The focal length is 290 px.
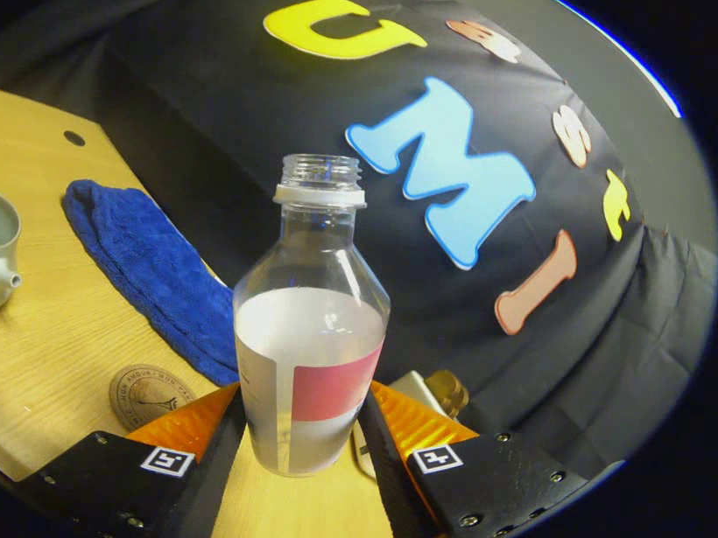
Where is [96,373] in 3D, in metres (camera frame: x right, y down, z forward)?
(-0.183, 0.091, 0.121)

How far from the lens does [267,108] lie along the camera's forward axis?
43.1cm

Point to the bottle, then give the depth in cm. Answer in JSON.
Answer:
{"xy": [311, 328], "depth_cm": 7.6}

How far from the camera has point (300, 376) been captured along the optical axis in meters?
0.08

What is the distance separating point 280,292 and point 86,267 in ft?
0.87

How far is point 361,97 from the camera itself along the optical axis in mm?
452

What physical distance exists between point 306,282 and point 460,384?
41.0cm

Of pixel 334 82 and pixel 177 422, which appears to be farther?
pixel 334 82

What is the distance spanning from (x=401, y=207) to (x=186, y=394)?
45.8 cm

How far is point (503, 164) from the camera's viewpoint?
1.718 feet

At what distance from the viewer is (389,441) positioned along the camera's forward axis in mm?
82

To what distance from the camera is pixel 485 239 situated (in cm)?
53.3

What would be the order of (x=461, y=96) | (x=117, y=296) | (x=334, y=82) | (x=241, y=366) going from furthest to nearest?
(x=461, y=96), (x=334, y=82), (x=117, y=296), (x=241, y=366)

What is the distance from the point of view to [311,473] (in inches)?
4.77

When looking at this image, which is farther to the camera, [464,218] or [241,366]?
[464,218]

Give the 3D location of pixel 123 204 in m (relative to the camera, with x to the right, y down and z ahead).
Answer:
(-0.314, -0.103, 0.271)

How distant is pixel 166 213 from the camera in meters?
0.44

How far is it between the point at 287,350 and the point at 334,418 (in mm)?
44
